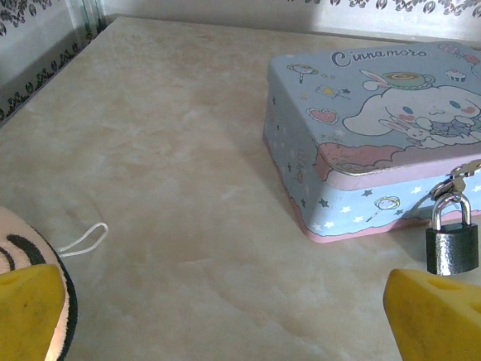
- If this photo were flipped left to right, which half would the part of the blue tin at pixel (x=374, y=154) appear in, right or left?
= left
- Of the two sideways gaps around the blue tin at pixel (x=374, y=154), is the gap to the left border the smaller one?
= no
